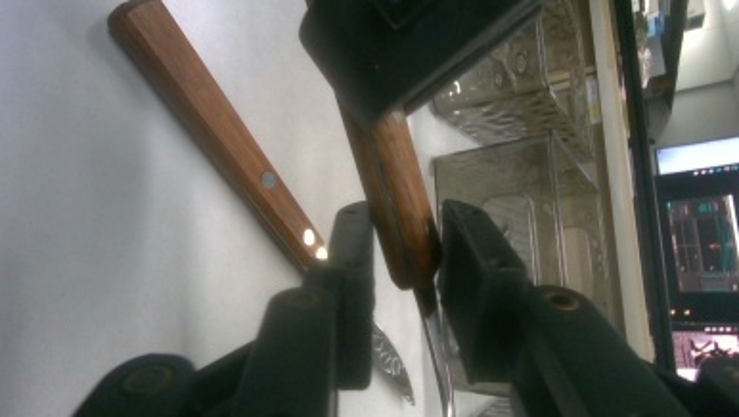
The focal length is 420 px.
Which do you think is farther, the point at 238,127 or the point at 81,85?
the point at 238,127

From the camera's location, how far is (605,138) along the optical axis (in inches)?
62.20

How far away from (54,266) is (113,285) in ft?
0.047

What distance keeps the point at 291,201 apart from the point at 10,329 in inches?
3.27

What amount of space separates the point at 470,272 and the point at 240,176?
0.290ft

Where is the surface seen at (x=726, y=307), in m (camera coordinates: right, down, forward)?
(1.283, 0.354, 1.481)

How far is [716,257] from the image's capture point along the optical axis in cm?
150.5

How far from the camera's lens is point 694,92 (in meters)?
3.824

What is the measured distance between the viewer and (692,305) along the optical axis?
60.68 inches

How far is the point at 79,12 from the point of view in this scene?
107 millimetres

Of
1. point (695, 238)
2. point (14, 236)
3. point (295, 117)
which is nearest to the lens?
point (14, 236)

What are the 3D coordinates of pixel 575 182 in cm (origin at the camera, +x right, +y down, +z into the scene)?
(19.4, -2.4, 39.0)

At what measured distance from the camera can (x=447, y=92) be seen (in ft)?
0.916

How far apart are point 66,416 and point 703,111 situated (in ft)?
16.045

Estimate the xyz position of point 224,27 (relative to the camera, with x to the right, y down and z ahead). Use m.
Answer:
(-0.051, -0.064, 0.145)

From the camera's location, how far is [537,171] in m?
0.236

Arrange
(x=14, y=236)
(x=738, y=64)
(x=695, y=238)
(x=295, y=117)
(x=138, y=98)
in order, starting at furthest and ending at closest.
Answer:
1. (x=738, y=64)
2. (x=695, y=238)
3. (x=295, y=117)
4. (x=138, y=98)
5. (x=14, y=236)

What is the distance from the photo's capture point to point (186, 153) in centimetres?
12.8

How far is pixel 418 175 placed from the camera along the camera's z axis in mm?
88

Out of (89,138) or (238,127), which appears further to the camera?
(238,127)

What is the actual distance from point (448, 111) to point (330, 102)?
11.8 centimetres

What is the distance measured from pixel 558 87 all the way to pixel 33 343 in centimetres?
51.9

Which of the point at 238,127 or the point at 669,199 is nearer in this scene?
the point at 238,127
